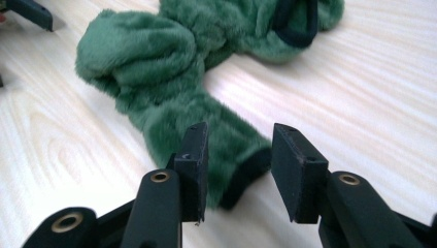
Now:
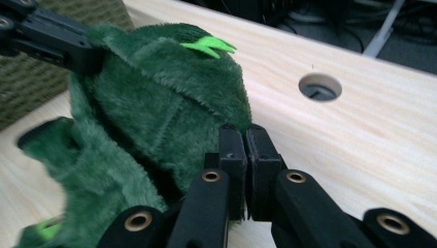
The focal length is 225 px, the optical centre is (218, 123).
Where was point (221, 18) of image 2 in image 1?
out of view
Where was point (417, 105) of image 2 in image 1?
out of view
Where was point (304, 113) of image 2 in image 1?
out of view
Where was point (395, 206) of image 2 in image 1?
out of view
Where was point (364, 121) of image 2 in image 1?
out of view
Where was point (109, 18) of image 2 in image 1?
out of view
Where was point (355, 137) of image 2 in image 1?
out of view
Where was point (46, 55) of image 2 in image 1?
moved
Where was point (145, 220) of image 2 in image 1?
on the gripper
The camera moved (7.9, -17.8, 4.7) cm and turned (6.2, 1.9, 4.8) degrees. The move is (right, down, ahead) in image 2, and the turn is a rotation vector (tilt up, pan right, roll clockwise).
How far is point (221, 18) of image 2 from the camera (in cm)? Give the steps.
In image 1: out of view, so can't triangulate
Estimated depth ≈ 39.5 cm
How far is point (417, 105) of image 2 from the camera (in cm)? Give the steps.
In image 1: out of view, so can't triangulate
Estimated depth ≈ 23.8 cm
